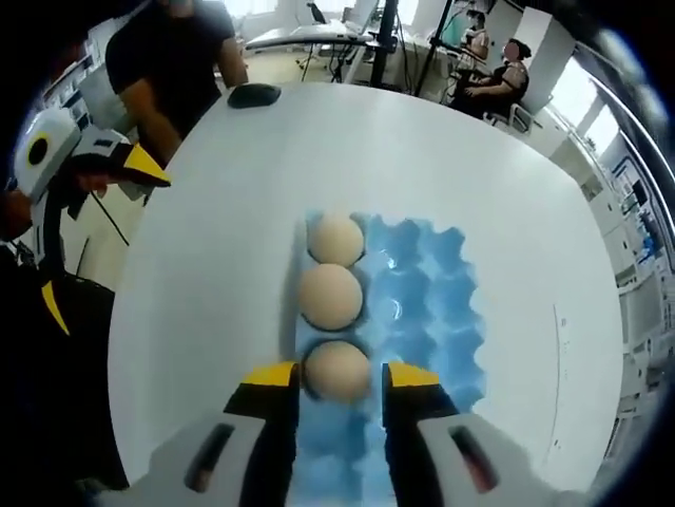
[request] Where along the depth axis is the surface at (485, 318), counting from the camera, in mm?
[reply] 190
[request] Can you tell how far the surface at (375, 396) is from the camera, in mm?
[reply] 120
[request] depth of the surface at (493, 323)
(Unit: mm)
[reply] 188
